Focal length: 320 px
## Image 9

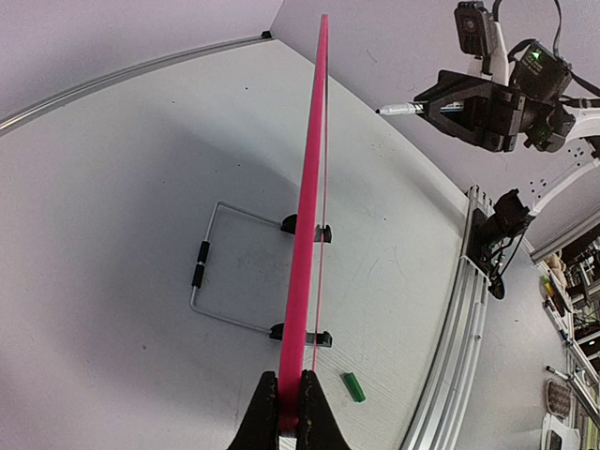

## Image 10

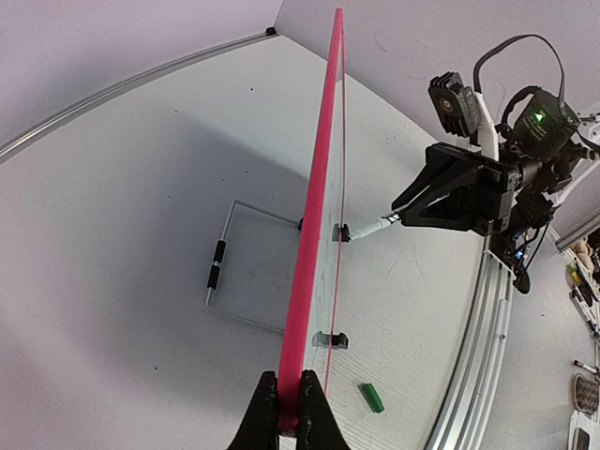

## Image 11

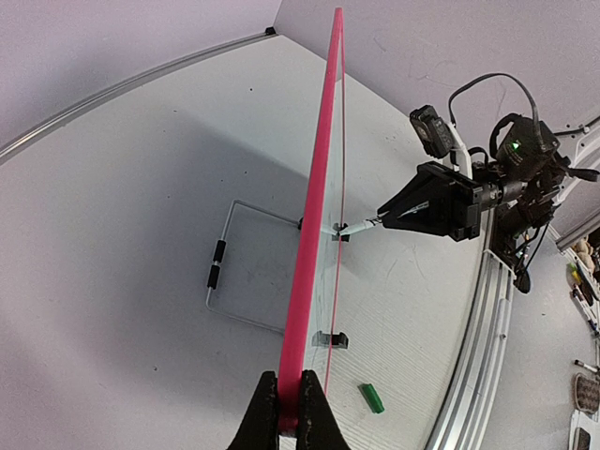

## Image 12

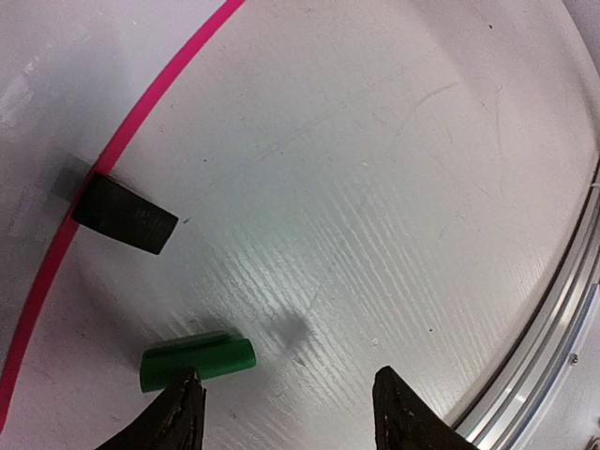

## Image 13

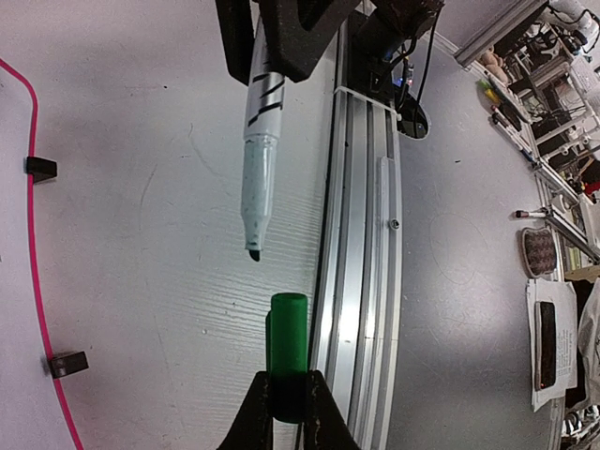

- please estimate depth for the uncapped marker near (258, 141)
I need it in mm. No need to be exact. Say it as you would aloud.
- seventy-nine millimetres
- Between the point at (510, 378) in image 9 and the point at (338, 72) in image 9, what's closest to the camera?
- the point at (510, 378) in image 9
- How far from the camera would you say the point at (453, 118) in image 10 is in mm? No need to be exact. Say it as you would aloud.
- two hundred forty millimetres
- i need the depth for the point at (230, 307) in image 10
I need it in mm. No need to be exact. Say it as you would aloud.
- three hundred fifty-one millimetres
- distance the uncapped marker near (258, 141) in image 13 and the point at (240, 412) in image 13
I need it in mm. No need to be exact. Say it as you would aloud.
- sixty-eight millimetres
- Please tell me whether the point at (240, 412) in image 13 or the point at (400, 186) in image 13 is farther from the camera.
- the point at (400, 186) in image 13
